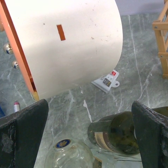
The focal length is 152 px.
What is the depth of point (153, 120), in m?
0.095
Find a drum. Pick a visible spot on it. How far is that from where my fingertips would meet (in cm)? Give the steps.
Where the fingertips would meet: at (89, 102), depth ~ 14.9 cm
Drum: at (66, 42), depth ~ 21.9 cm
Forward = object depth - fingertip depth = 21.9 - 14.9 = 7.0 cm
Right of the fingertips ~ -3.6 cm
Down from the fingertips ~ -8.0 cm
Total distance = sqrt(forward**2 + right**2 + down**2) = sqrt(7.0**2 + (-3.6)**2 + (-8.0)**2) = 11.2 cm
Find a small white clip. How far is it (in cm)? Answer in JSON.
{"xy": [107, 81], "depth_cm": 47.1}
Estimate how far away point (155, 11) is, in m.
0.633
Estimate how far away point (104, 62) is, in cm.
27.5
